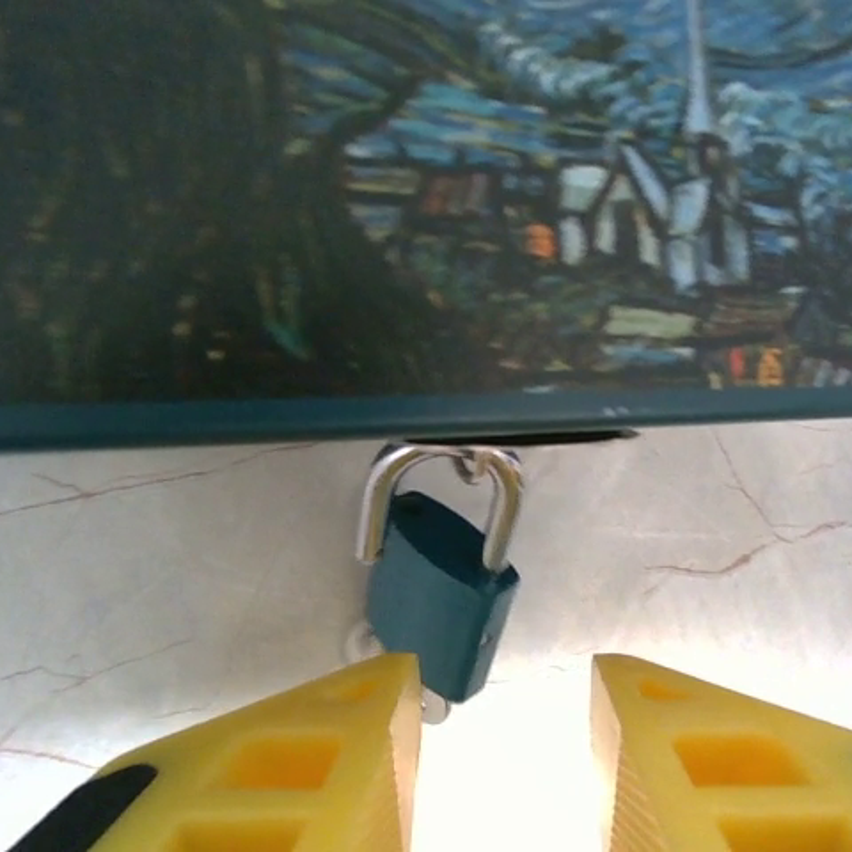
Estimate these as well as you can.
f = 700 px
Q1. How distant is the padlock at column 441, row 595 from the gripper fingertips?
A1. I estimate 1.6 cm.

